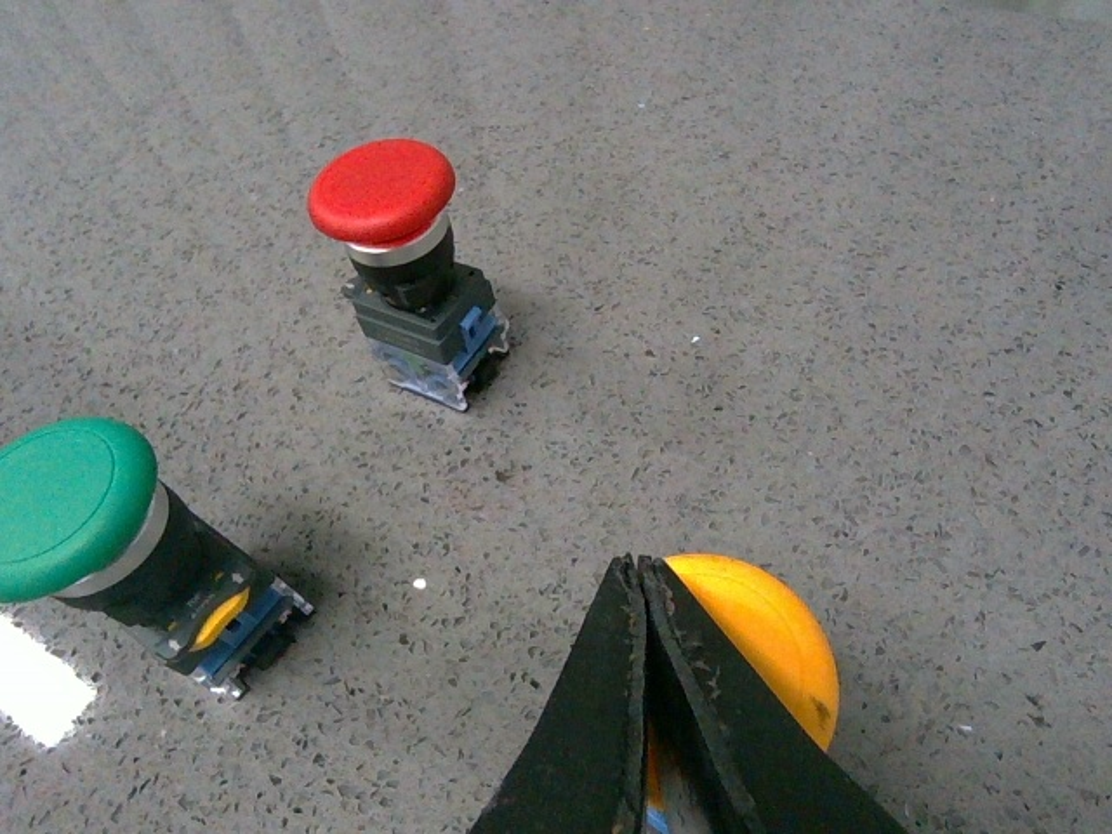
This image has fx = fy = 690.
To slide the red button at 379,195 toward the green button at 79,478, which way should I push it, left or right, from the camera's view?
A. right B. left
B
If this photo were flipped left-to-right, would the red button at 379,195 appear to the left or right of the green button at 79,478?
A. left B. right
A
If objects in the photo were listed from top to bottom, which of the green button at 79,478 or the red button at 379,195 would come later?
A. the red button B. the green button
B
